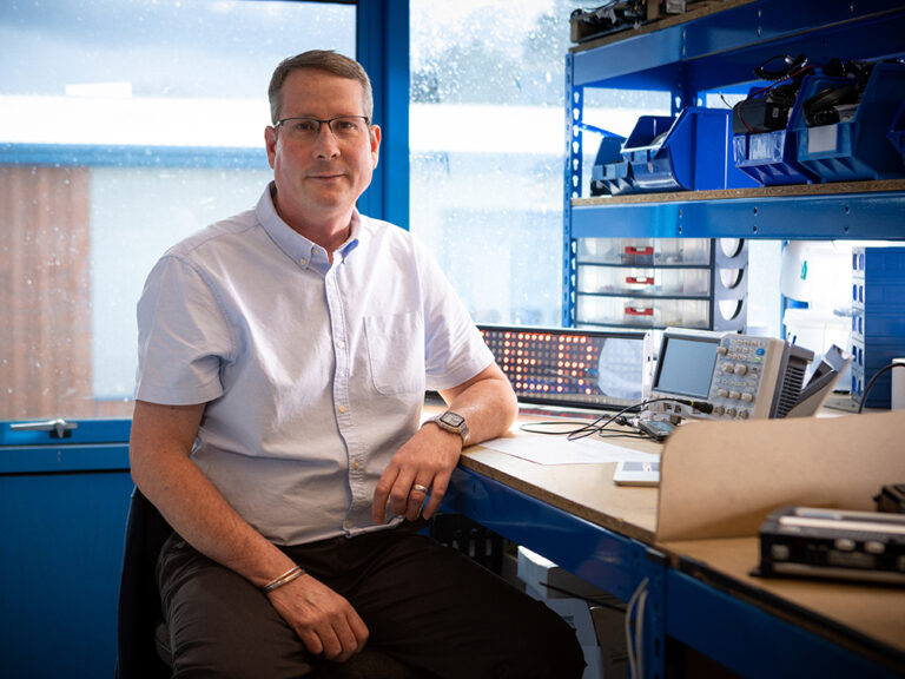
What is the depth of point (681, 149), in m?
2.500
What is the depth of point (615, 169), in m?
2.820
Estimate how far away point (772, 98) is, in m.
2.078
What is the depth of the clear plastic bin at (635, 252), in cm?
282.6
